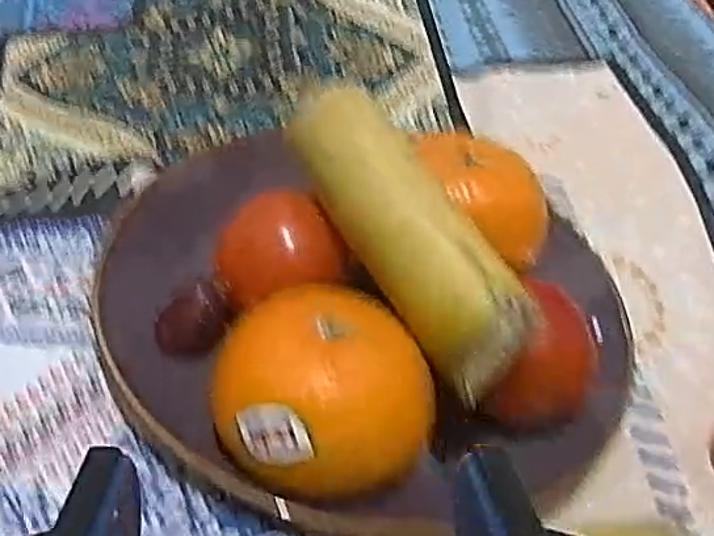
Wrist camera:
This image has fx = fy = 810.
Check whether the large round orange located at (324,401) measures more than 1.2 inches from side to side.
Yes.
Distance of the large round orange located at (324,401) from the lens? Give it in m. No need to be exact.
Depth: 0.21 meters.
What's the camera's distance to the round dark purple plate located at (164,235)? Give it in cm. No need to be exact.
The round dark purple plate located at (164,235) sits about 29 centimeters away.
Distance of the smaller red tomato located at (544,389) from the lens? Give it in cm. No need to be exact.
Around 24 centimeters.
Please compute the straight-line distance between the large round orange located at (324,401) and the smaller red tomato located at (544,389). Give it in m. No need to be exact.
Estimated: 0.08 meters.
